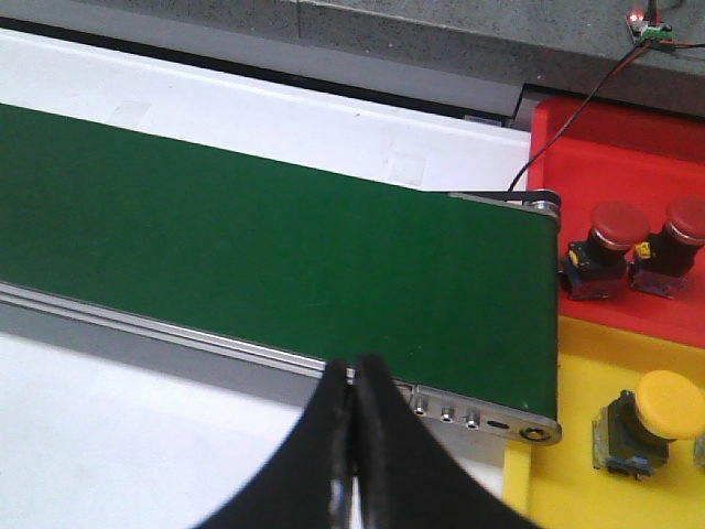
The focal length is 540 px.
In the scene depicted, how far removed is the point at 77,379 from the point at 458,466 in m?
0.350

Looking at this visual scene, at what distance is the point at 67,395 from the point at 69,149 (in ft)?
0.572

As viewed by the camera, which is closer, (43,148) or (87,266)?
(87,266)

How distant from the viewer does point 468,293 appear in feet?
1.094

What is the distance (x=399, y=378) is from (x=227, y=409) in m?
0.124

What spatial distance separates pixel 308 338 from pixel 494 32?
1.077ft

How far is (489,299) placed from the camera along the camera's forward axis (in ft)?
1.088

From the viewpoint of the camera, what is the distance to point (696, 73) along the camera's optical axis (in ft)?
1.480

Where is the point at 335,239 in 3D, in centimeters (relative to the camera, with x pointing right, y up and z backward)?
(-0.9, 0.8, -35.6)

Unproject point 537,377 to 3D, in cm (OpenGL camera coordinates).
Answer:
(10.3, -6.9, -30.0)

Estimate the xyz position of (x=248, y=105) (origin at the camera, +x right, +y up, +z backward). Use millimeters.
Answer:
(-102, 149, -552)

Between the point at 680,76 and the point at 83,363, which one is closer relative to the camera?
the point at 83,363

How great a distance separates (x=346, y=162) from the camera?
505mm

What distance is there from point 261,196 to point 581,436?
0.860 ft

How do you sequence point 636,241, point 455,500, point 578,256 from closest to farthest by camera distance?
point 455,500, point 636,241, point 578,256

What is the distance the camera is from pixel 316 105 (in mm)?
557

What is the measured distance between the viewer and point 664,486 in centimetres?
33.1

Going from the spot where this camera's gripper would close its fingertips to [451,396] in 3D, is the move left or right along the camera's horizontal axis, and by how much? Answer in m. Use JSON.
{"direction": "right", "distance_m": 0.052}

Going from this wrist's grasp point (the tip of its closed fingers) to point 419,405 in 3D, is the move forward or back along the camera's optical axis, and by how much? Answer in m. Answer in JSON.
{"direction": "forward", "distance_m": 0.182}

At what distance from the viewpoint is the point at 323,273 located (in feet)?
1.109

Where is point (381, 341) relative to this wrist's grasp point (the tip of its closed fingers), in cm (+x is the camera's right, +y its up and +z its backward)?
(1.6, -1.9, -19.4)

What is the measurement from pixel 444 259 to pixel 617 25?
0.310 m

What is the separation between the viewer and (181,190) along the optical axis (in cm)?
37.7

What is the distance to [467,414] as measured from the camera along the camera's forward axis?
29.5cm

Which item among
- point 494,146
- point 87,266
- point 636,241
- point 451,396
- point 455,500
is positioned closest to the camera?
point 455,500

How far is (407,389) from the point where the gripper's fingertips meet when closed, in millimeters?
187

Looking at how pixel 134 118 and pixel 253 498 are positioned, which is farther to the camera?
pixel 134 118
